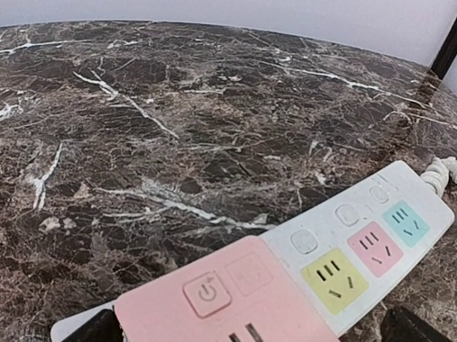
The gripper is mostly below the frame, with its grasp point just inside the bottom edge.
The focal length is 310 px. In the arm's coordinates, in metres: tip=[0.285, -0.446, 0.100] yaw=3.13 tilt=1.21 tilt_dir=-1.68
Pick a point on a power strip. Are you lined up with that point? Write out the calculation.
Power strip: pixel (350, 248)
Spot straight below the gripper: (256, 330)
Gap right in the image ≈ 0.076 m
Gap up in the image ≈ 0.069 m
Image right, in the arm's axes = (cos(yaw), sin(yaw)) = (cos(3.13), sin(3.13)) = (-1.000, 0.012)
Image up, in the arm's axes = (-sin(yaw), cos(yaw)) = (-0.012, -1.000)
Move = gap right · image right + gap up · image up = 0.076 · (-1.000, 0.012) + 0.069 · (-0.012, -1.000) = (-0.077, -0.068) m
Goal = tip + move = (0.285, -0.446) + (-0.077, -0.068) = (0.208, -0.514) m
Length of the move = √((-0.077)² + (-0.068)²) = 0.103 m
Lined up (within 0.02 m)? 0.103 ≥ 0.02, so no
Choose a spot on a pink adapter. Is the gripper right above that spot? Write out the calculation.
Pink adapter: pixel (227, 318)
Spot straight below the gripper: (256, 330)
Gap right in the image ≈ -0.011 m
Gap up in the image ≈ 0.003 m
Image right, in the arm's axes = (cos(yaw), sin(yaw)) = (cos(3.13), sin(3.13)) = (-1.000, 0.012)
Image up, in the arm's axes = (-sin(yaw), cos(yaw)) = (-0.012, -1.000)
Move = gap right · image right + gap up · image up = -0.011 · (-1.000, 0.012) + 0.003 · (-0.012, -1.000) = (0.011, -0.003) m
Goal = tip + move = (0.285, -0.446) + (0.011, -0.003) = (0.296, -0.449) m
Length of the move = √(0.011² + (-0.003)²) = 0.011 m
Lined up (within 0.02 m)? 0.011 < 0.02, so yes
